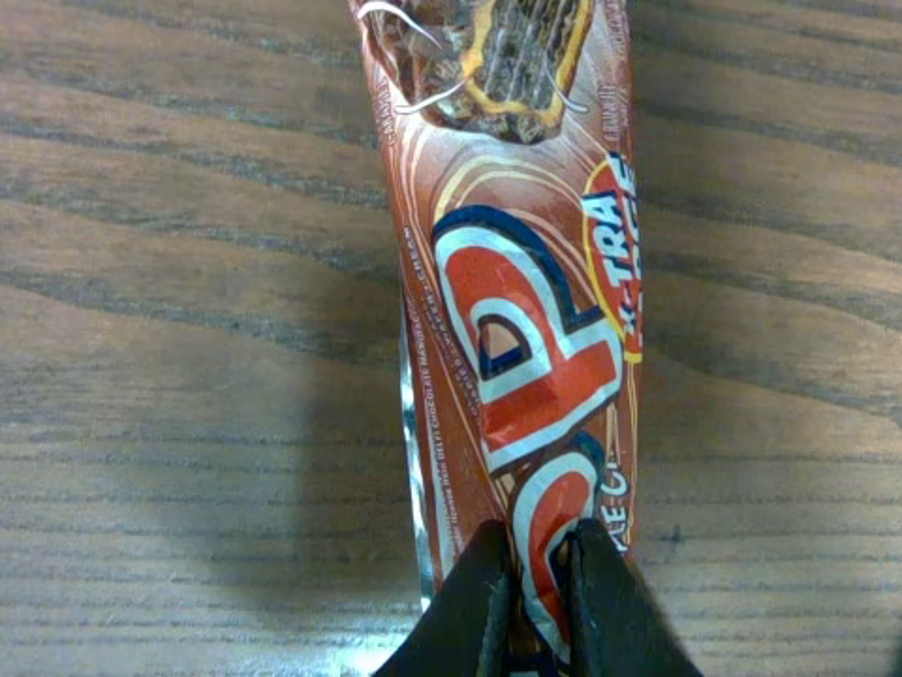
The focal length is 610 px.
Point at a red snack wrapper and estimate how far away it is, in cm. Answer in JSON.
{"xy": [497, 74], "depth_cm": 8.0}
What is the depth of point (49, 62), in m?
0.099
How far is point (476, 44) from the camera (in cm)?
8.0
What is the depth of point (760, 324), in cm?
11.4
